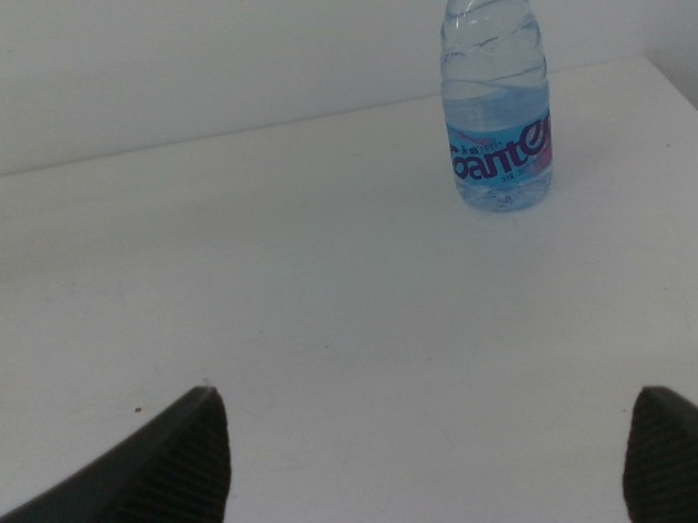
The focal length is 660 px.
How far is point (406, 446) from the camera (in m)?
0.30
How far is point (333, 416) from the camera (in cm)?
31.9
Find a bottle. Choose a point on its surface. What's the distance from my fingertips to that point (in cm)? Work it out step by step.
Where the fingertips would meet: pixel (429, 436), depth ≈ 11.9 cm
Bottle: pixel (495, 66), depth ≈ 37.3 cm
Ahead = object depth − fingertip depth = 37.3 − 11.9 = 25.4 cm
Right of the fingertips ≈ 5.1 cm
Down from the fingertips ≈ -14.2 cm
Total distance = √(ahead² + right² + down²) = √(25.4² + 5.1² + (-14.2)²) = 29.5 cm
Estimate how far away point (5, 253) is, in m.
0.51
